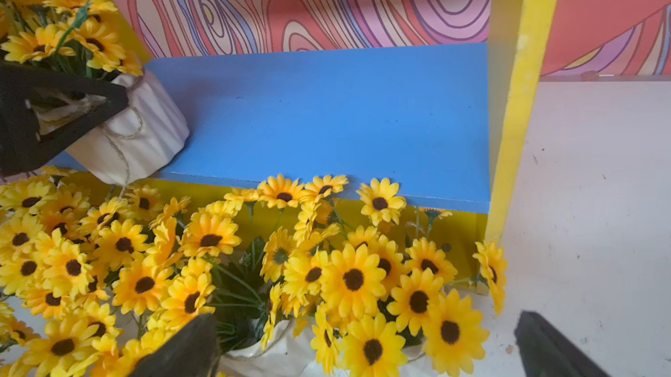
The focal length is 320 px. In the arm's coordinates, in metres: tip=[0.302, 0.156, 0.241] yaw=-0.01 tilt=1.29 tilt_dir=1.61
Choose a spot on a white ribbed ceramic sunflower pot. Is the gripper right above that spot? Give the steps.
White ribbed ceramic sunflower pot: pixel (141, 132)
Spot straight below the gripper: below the picture
Gap right in the picture ≈ -0.217 m
Gap up in the picture ≈ 0.180 m
Picture right, in the arm's axes = (cos(yaw), sin(yaw)) = (cos(-0.01), sin(-0.01)) = (1.000, -0.010)
Picture up, in the arm's axes = (-sin(yaw), cos(yaw)) = (0.010, 1.000)
Move = gap right × picture right + gap up × picture up = -0.217 × (1.000, -0.010) + 0.180 × (0.010, 1.000) = (-0.215, 0.182) m
Goal = tip + move = (0.302, 0.156) + (-0.215, 0.182) = (0.087, 0.338) m
Length of the move = √((-0.215)² + 0.182²) = 0.282 m
Lined up (within 0.02 m)? 0.282 ≥ 0.02, so no
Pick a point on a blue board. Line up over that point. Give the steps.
Blue board: pixel (333, 114)
Spot straight below the gripper: below the picture
Gap right in the picture ≈ -0.053 m
Gap up in the picture ≈ 0.220 m
Picture right, in the arm's axes = (cos(yaw), sin(yaw)) = (cos(-0.01), sin(-0.01)) = (1.000, -0.010)
Picture up, in the arm's axes = (-sin(yaw), cos(yaw)) = (0.010, 1.000)
Move = gap right × picture right + gap up × picture up = -0.053 × (1.000, -0.010) + 0.220 × (0.010, 1.000) = (-0.051, 0.221) m
Goal = tip + move = (0.302, 0.156) + (-0.051, 0.221) = (0.251, 0.377) m
Length of the move = √((-0.051)² + 0.221²) = 0.227 m
Already lined up (within 0.02 m)? 0.227 ≥ 0.02, so no
